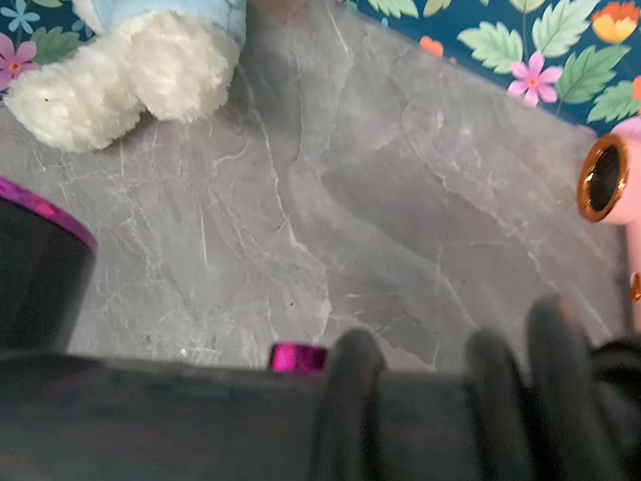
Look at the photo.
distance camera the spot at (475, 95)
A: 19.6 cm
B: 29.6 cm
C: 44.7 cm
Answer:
C: 44.7 cm
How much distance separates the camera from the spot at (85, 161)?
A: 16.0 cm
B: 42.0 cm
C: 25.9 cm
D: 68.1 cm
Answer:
B: 42.0 cm
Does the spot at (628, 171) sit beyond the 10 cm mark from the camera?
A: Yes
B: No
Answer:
A: Yes
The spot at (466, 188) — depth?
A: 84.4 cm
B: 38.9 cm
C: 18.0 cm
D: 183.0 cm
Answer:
B: 38.9 cm
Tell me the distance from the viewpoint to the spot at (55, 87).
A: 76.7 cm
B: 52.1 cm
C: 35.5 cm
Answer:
C: 35.5 cm
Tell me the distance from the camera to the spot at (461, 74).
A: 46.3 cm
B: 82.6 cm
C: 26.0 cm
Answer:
A: 46.3 cm
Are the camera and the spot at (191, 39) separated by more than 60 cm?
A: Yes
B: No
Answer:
B: No
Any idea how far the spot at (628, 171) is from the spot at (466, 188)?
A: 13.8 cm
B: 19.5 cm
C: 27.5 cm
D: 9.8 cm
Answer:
A: 13.8 cm
